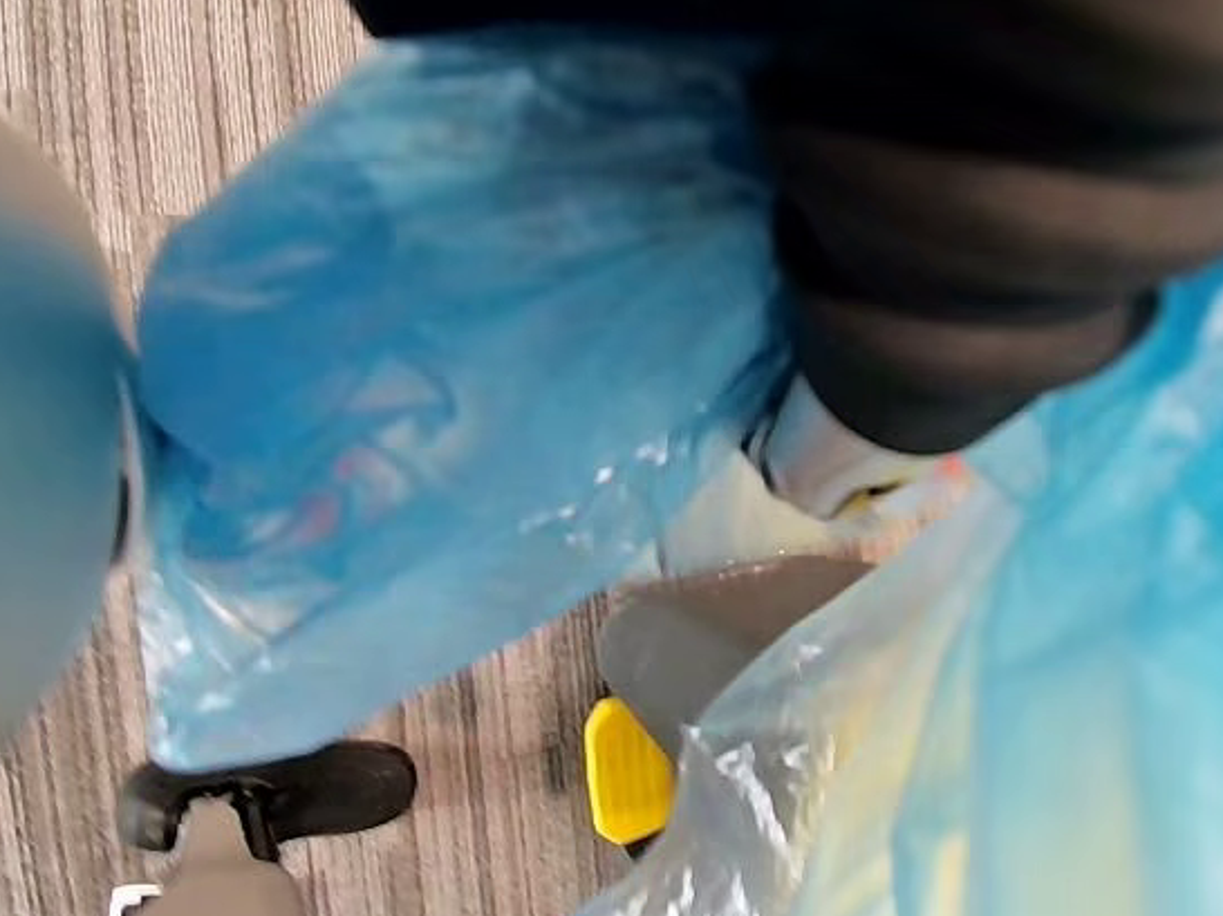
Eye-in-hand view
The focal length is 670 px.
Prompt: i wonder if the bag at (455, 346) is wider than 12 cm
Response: nope

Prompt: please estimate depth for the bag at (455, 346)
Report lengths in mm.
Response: The bag at (455, 346) sits about 78 mm away.

